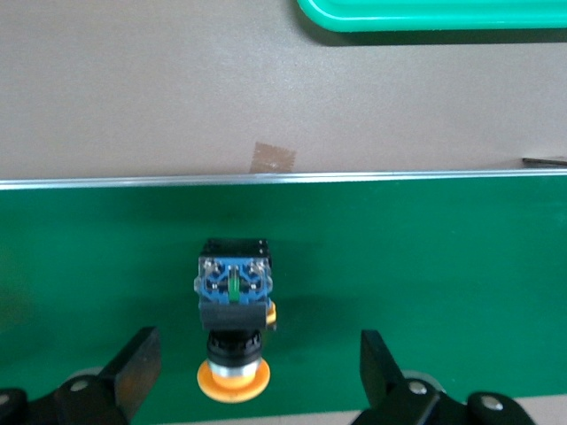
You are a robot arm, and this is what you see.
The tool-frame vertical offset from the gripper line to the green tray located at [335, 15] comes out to 172 mm up.
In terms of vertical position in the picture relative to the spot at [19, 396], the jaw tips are further up.
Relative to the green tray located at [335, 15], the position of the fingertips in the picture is lower.
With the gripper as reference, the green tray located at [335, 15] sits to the right.
